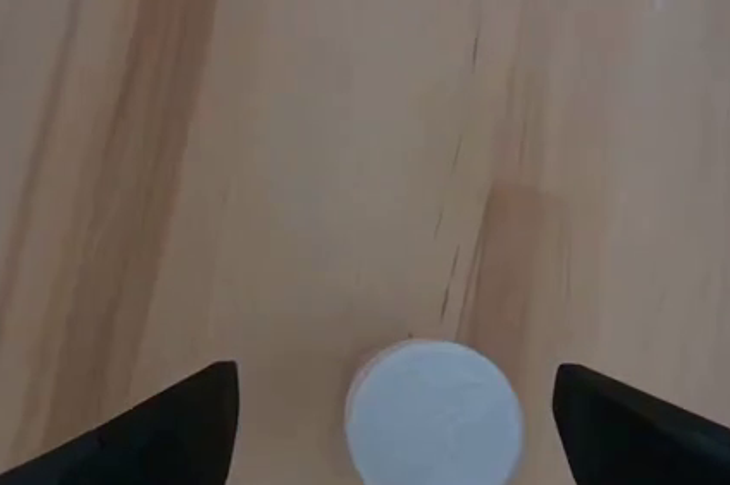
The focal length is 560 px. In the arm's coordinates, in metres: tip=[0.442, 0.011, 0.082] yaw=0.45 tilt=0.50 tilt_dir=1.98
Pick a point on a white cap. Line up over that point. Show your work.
White cap: at (434, 425)
Where the gripper would land: (403, 394)
Gap right in the picture ≈ 0.007 m
Gap up in the picture ≈ -0.007 m
Picture right, in the arm's axes = (cos(yaw), sin(yaw)) = (cos(0.45), sin(0.45)) = (0.900, 0.435)
Picture up, in the arm's axes = (-sin(yaw), cos(yaw)) = (-0.435, 0.900)
Move = gap right * picture right + gap up * picture up = 0.007 * (0.900, 0.435) + (-0.007) * (-0.435, 0.900) = (0.009, -0.003) m
New position = tip + move = (0.442, 0.011) + (0.009, -0.003) = (0.451, 0.008) m
Distance to move = sqrt(0.009^2 + (-0.003)^2) = 0.009 m
Lined up before the move (within 0.02 m)? 0.009 < 0.02, so yes
